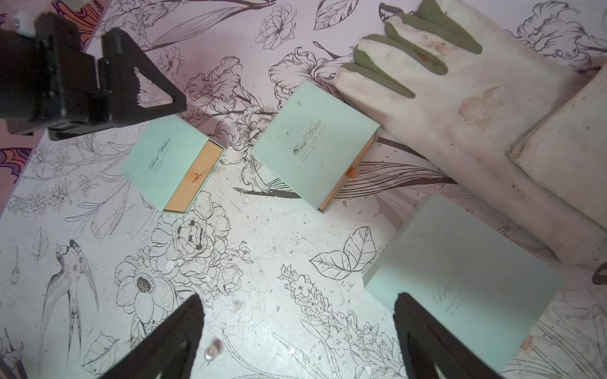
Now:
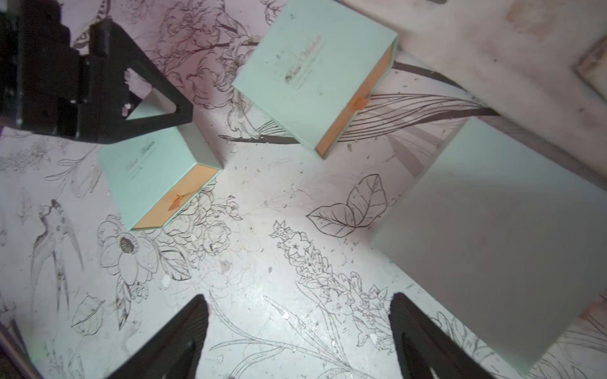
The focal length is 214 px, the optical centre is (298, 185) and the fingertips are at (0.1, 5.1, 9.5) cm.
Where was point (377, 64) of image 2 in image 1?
[365, 145]
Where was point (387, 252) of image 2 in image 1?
[376, 294]
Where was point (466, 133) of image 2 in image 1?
[432, 204]
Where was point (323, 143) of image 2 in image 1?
[324, 202]
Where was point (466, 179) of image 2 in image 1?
[433, 239]
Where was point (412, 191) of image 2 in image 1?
[394, 247]
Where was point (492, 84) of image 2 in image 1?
[450, 161]
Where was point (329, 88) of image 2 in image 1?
[328, 162]
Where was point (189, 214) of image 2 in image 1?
[204, 256]
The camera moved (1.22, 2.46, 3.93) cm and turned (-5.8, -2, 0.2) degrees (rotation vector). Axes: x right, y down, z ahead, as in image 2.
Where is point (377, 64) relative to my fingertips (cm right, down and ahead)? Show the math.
Match in image 1: (365, 145)
Lens distortion: small
With the camera's turn undone = (365, 145) rotated by (5.8, 2, -0.2) degrees = (375, 121)
Disparity in y = 121 - 64 = 57 px
Pixels from centre = 121 - 185 = -64 px
Depth = (focal length · move down - pixels from centre · move ahead) / disparity = (214 · 2.46 - (-64) · 3.93) / 57 = (526.44 - (-251.52)) / 57 = 777.96 / 57 = 13.6 cm
Right of the camera ≈ 5.1 cm
Down from the camera ≈ -7.2 cm
Offset = (right, down, depth) - fingertips = (5.1, -7.2, 13.6) - (0.1, 5.1, 9.5) = (5.0, -12.3, 4.1) cm
Would the fingertips close on that exact spot? no
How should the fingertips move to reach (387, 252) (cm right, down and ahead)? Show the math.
Match in image 1: (376, 294)
Lens distortion: small, but non-square pixels can throw off triangulation
Depth ≈ 12.9 cm
Right of the camera ≈ 5.4 cm
Down from the camera ≈ 3.8 cm
Offset = (right, down, depth) - fingertips = (5.4, 3.8, 12.9) - (0.1, 5.1, 9.5) = (5.3, -1.3, 3.4) cm
Would the fingertips close on that exact spot? no
